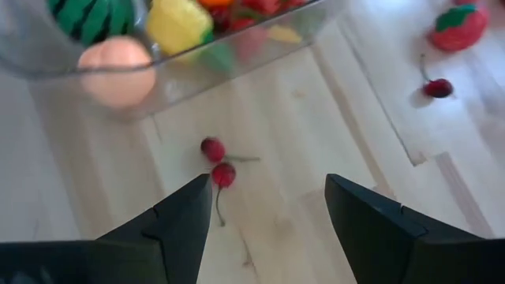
1. To measure how far the strawberry at column 461, row 24 is from the gripper, holding the tape's zero end at the strawberry at column 461, row 24, which way would the tape run as seen from the camera, right or left?
left
2. Moving your eyes downward from the top of the picture, which do you hit first: the small red cherry at column 437, row 89 or the strawberry at column 461, row 24?
the strawberry
3. Using the usual image convention with the origin at the top-left corner, which has a smaller row index: the small red cherry at column 437, row 89 or the strawberry at column 461, row 24?
the strawberry
